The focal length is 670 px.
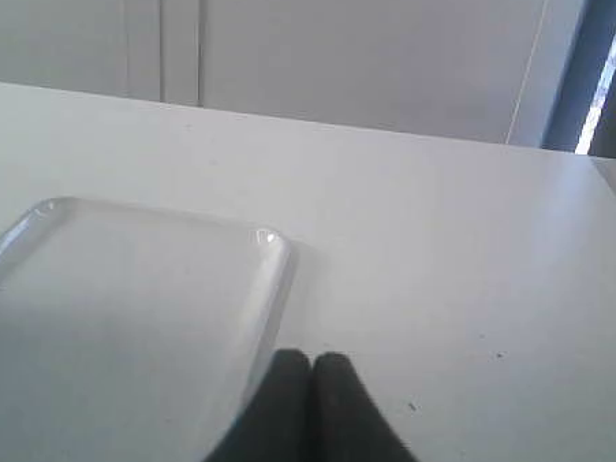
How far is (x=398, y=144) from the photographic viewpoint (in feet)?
2.215

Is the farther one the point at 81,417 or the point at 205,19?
the point at 205,19

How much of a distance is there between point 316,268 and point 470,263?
0.114 m

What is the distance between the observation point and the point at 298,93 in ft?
3.230

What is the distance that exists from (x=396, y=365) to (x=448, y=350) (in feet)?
0.120

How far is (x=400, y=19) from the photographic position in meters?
0.922

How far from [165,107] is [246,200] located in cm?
22.7

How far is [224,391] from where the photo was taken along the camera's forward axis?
0.362m

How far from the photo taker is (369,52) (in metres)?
0.946

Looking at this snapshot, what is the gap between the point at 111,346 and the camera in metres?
0.385

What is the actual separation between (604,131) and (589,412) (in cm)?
63.7

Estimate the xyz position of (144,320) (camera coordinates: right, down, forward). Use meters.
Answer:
(-0.098, 0.054, 0.406)

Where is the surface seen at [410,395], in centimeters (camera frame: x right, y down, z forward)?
(5.6, 9.0, 36.9)

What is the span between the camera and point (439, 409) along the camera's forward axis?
1.187 ft

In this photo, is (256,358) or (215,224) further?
(215,224)

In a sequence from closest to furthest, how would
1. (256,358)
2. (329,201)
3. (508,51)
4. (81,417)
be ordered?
1. (81,417)
2. (256,358)
3. (329,201)
4. (508,51)

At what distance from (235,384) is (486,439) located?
0.439 ft

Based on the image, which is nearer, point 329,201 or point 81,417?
point 81,417

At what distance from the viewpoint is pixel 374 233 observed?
519 mm

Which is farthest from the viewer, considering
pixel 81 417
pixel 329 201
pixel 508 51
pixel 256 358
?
pixel 508 51

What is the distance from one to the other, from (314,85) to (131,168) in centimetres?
45.5

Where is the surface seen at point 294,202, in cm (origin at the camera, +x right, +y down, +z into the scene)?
(-1.1, -2.3, 55.1)

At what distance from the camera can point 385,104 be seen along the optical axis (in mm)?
980
